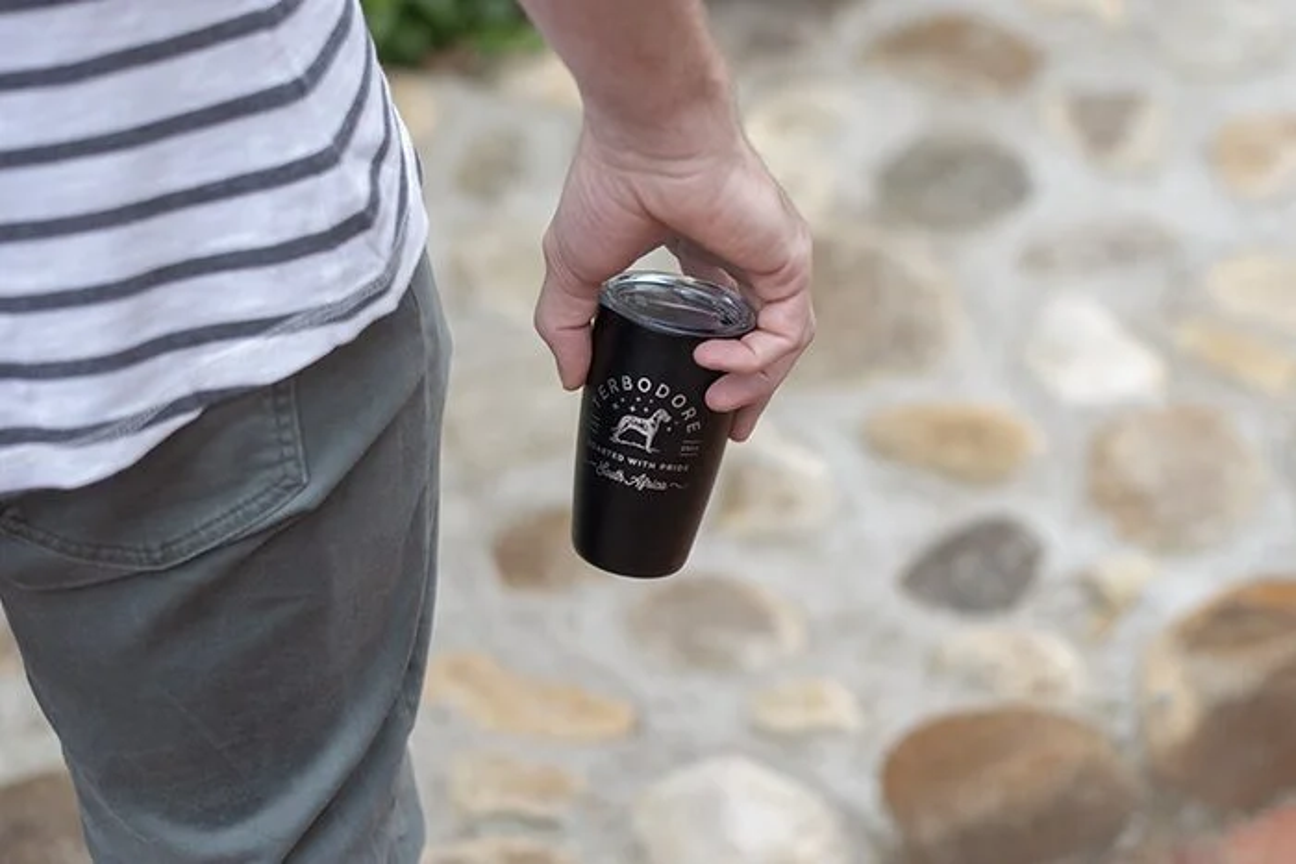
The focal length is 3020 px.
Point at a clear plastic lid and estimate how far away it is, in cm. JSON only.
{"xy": [678, 304], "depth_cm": 149.6}
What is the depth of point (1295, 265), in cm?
291.1
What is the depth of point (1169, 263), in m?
2.925
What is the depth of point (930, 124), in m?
3.127
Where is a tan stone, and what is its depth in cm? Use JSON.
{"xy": [524, 702], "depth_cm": 234.7}
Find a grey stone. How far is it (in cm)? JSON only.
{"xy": [717, 624], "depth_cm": 243.9}
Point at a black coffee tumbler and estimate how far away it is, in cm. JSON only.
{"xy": [650, 420], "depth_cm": 149.8}
